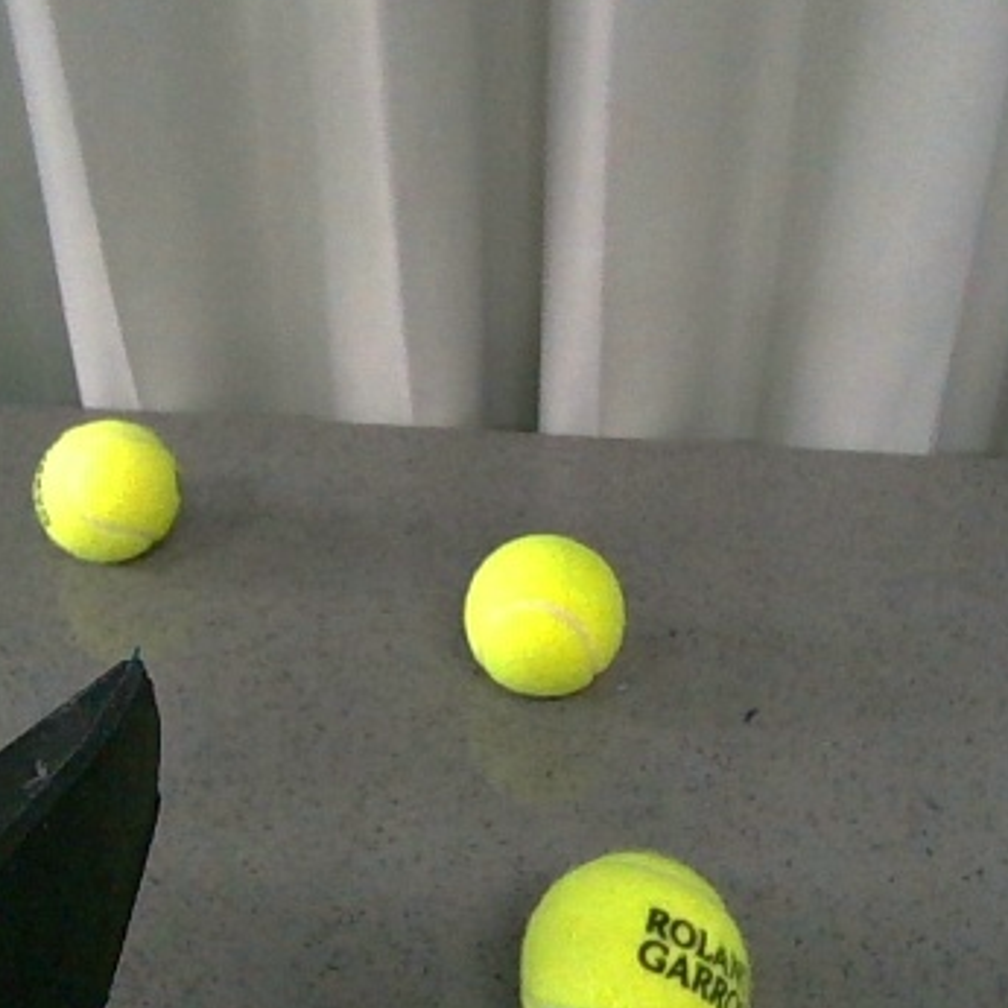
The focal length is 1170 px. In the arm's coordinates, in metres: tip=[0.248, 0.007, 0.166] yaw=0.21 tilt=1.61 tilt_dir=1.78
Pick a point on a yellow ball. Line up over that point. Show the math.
Yellow ball: pixel (635, 959)
Going straight down, the gripper lands: below the image
Offset right in the image ≈ 0.018 m
Offset up in the image ≈ 0.140 m
Image right, in the arm's axes = (cos(yaw), sin(yaw)) = (cos(0.21), sin(0.21)) = (0.978, 0.208)
Image up, in the arm's axes = (-sin(yaw), cos(yaw)) = (-0.208, 0.978)
Move = offset right · image right + offset up · image up = 0.018 · (0.978, 0.208) + 0.140 · (-0.208, 0.978) = (-0.012, 0.141) m
New position = tip + move = (0.248, 0.007) + (-0.012, 0.141) = (0.236, 0.148) m
Distance to move = √((-0.012)² + 0.141²) = 0.142 m
Lined up before the move (within 0.02 m)? 0.142 ≥ 0.02, so no
